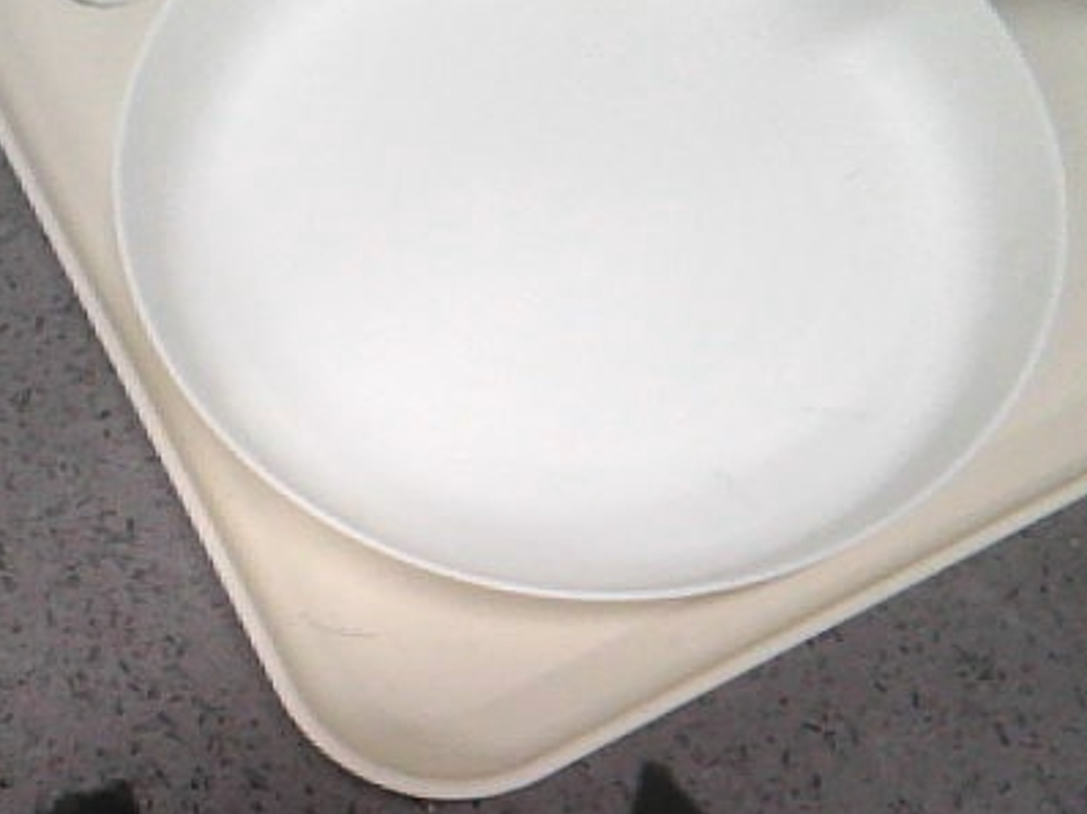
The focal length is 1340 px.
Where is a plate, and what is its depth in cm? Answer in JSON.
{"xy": [607, 293], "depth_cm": 27.4}
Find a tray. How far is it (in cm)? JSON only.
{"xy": [435, 686], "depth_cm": 24.5}
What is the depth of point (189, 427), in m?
0.260
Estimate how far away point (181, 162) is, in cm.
27.7
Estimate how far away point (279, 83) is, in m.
0.293
